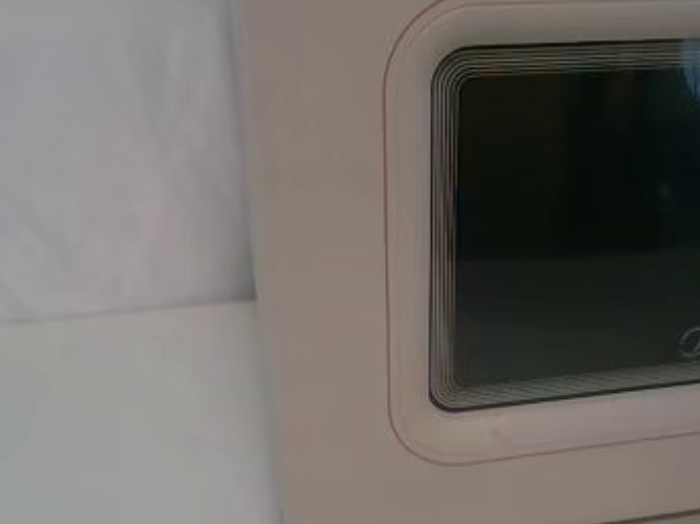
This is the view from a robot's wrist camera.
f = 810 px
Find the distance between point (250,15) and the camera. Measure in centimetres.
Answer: The camera is 22.3 cm from point (250,15).
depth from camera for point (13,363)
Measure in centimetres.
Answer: 49.7 cm, roughly.
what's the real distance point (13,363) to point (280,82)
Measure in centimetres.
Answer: Approximately 34.3 cm.
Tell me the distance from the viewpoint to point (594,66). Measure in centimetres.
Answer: Roughly 24.5 cm from the viewpoint.
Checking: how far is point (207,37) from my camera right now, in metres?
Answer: It's roughly 0.501 m from the lens.
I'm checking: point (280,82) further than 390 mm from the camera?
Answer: Nope
